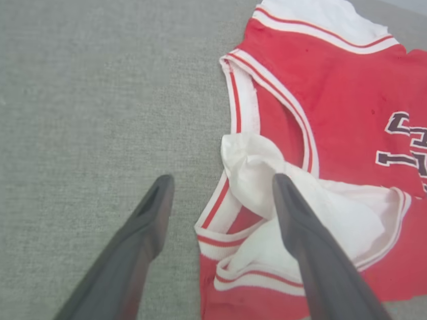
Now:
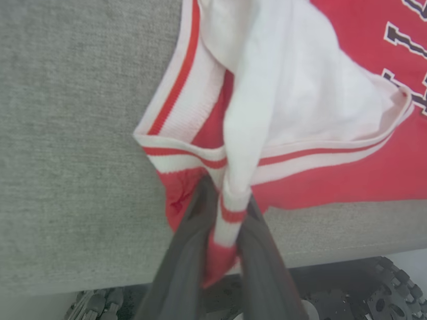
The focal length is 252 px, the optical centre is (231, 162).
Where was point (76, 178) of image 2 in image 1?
out of view
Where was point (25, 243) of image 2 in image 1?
out of view
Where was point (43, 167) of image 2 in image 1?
out of view
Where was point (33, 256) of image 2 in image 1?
out of view
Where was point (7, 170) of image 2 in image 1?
out of view
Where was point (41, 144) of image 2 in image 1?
out of view
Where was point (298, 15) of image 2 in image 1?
moved
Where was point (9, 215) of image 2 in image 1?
out of view
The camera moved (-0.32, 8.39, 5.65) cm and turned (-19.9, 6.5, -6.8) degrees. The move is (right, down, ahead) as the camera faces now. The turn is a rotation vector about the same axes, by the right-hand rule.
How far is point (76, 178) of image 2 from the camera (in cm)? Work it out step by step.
Same point in image 1: out of view, so can't triangulate
Estimated depth ≈ 10.7 cm
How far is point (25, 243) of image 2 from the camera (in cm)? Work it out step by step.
Same point in image 1: out of view, so can't triangulate
Estimated depth ≈ 10.4 cm
